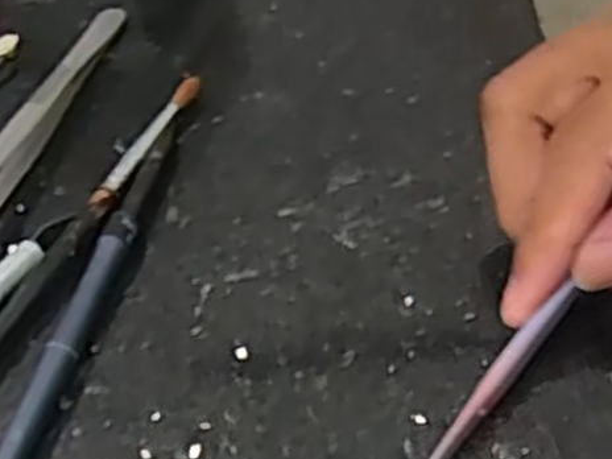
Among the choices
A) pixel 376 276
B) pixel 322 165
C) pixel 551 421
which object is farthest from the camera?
pixel 322 165

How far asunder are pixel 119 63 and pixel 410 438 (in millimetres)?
173

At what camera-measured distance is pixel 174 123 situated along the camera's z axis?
32.2 centimetres

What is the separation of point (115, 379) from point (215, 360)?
0.084ft

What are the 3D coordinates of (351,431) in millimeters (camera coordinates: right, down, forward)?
(11, 49, 244)

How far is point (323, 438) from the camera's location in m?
0.244

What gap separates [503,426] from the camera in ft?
0.780

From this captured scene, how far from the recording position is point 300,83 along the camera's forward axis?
331mm

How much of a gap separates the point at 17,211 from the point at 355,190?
9.9cm

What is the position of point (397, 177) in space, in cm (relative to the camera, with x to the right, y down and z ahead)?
(2.7, -1.5, 29.7)

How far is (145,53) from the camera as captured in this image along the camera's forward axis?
1.152ft

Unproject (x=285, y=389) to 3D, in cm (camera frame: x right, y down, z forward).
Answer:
(-0.5, 4.0, 25.4)

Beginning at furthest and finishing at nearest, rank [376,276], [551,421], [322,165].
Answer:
1. [322,165]
2. [376,276]
3. [551,421]

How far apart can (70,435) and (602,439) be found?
5.09 inches

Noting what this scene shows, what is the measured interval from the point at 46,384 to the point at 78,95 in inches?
4.43

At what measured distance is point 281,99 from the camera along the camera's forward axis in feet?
1.072

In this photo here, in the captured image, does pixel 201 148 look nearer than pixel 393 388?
No

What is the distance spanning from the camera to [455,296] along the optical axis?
266mm

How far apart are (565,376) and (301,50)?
0.150 metres

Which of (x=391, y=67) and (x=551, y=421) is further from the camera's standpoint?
(x=391, y=67)

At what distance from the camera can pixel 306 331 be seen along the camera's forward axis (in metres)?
0.265

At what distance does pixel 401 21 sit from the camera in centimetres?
34.6
